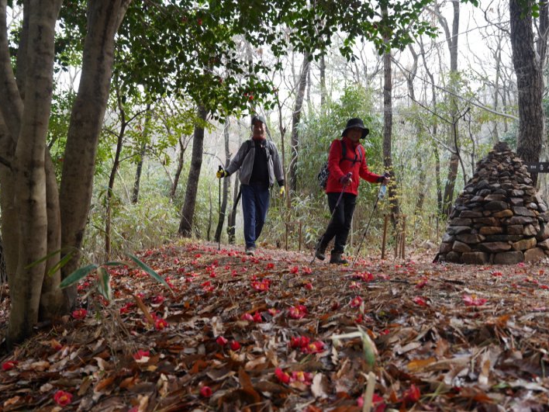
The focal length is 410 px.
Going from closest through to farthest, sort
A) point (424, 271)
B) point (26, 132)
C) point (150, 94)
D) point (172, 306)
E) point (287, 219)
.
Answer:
point (26, 132), point (172, 306), point (424, 271), point (150, 94), point (287, 219)

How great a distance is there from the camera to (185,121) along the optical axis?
6369 millimetres

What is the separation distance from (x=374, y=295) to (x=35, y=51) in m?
2.14

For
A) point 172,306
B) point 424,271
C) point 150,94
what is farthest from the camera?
point 150,94

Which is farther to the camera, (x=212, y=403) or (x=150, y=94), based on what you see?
(x=150, y=94)

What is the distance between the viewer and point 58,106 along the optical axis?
681cm

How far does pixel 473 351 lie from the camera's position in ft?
5.00

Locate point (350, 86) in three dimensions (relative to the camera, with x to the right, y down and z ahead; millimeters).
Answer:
(2031, -3208, 10880)

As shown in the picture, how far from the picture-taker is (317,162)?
10701mm

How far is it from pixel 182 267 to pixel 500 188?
3.99 metres

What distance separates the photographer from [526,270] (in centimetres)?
407

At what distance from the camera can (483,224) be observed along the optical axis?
497 centimetres

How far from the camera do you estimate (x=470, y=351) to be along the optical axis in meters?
1.53

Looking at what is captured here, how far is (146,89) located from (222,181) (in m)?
12.0

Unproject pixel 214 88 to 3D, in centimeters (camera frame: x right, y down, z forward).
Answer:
(-61, -119, 415)

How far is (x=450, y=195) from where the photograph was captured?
13.5 metres

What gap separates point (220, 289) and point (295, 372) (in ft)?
4.52

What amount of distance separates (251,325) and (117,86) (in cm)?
366

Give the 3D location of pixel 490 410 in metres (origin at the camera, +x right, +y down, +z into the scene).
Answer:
(0.63, 0.60, 1.18)

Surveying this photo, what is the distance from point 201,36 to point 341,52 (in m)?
1.30

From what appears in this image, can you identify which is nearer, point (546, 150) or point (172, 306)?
point (172, 306)

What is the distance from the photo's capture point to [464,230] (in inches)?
198

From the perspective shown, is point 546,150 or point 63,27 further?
point 546,150
